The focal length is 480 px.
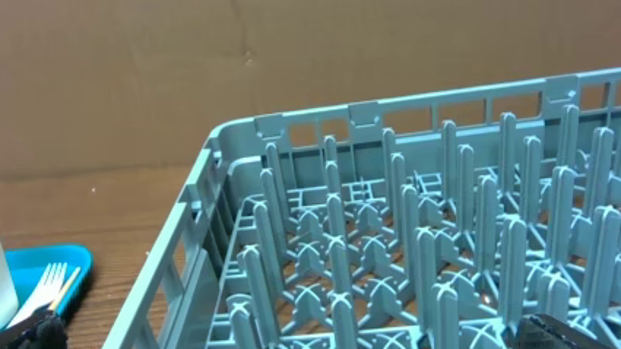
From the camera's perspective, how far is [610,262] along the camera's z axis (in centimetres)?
30.5

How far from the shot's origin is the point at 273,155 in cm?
47.1

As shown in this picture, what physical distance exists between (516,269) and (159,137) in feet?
1.63

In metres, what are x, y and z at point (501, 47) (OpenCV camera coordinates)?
(0.221, -0.148, 0.554)

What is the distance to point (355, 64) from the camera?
57.8cm

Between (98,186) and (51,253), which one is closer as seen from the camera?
(51,253)

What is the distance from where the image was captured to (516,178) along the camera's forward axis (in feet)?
1.54

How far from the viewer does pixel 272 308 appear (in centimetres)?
31.1

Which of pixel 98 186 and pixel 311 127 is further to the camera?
pixel 98 186

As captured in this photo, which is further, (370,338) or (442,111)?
(442,111)

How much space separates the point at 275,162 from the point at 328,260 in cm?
11.6

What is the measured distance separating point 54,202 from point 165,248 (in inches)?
15.94

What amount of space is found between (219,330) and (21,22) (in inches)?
19.79

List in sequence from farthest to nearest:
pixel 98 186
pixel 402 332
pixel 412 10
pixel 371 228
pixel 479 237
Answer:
1. pixel 98 186
2. pixel 412 10
3. pixel 371 228
4. pixel 479 237
5. pixel 402 332

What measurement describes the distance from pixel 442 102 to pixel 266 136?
0.569 ft

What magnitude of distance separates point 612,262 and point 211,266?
0.27 metres

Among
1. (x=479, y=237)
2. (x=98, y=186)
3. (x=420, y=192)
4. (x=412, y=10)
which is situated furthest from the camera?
(x=98, y=186)

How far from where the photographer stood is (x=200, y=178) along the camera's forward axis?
0.38 m

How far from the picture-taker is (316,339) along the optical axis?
31.8 cm

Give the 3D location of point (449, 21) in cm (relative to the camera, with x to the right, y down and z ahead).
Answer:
(15.9, -17.6, 54.6)

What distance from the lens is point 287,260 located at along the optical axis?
42.4 centimetres

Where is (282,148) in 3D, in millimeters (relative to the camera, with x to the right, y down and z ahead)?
(-29, -27, 481)

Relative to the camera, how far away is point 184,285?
307mm
